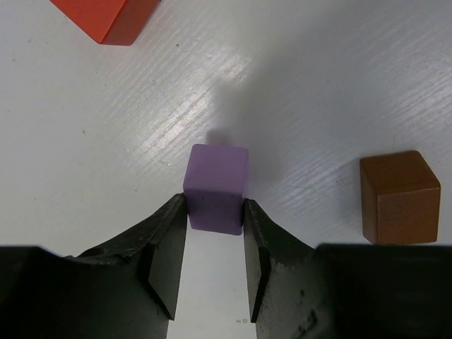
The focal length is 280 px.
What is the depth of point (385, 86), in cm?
13.8
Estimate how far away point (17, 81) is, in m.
0.161
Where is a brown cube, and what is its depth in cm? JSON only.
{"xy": [400, 188], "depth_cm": 13.7}
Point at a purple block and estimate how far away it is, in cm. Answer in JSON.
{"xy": [215, 181], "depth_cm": 13.9}
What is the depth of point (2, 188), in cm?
19.4
